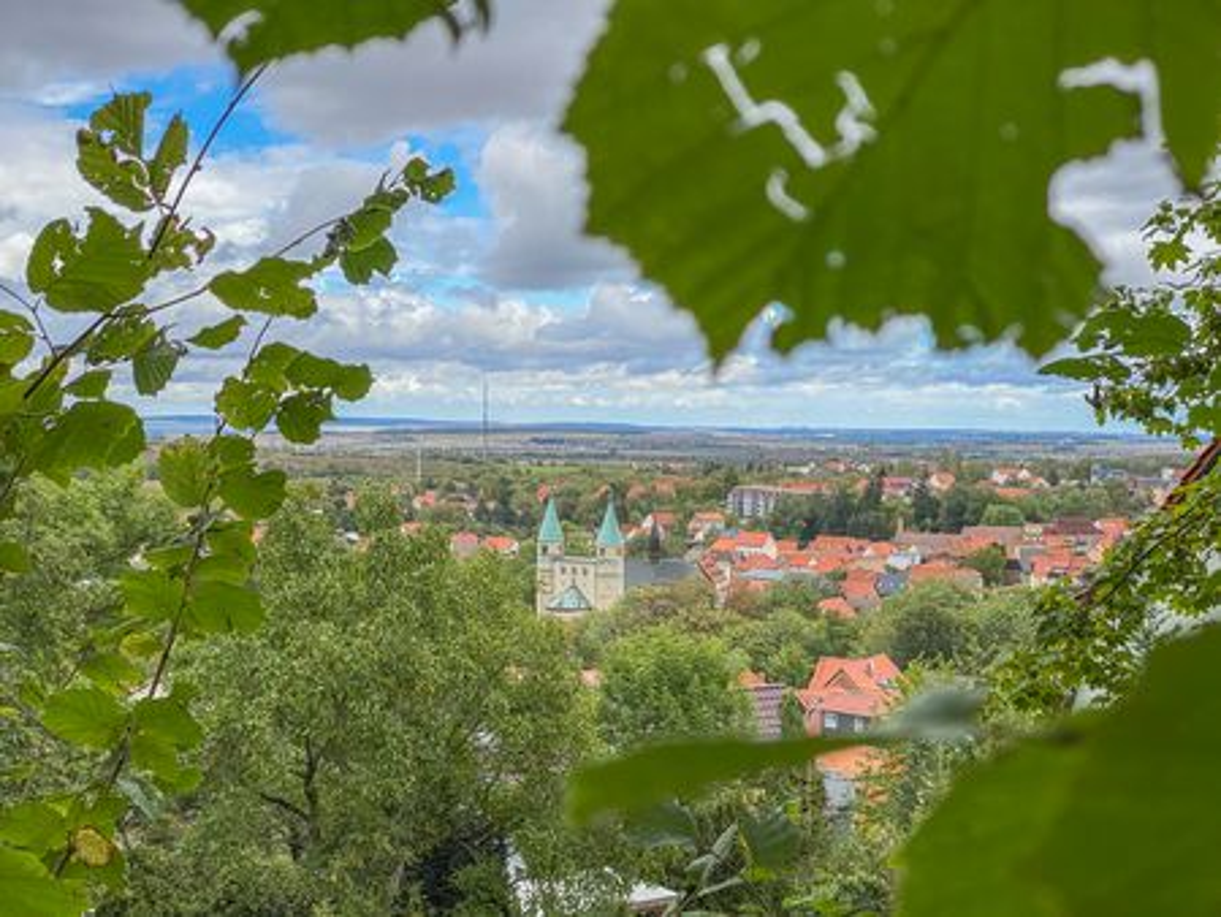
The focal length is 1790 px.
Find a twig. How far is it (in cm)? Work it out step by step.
Pixel: (202, 155)
Opposite edges: (147, 256), (264, 63)
Size in the image = sqrt((264 - 147)**2 + (256 - 63)**2) = 226 px
True size ~ 15.0 cm
Distance = focal length * true size / size in the image = 1790 * 15.0 / 226 = 118.8 cm
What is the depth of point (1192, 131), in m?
1.148
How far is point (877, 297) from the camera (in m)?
1.150
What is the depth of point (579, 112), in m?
1.148
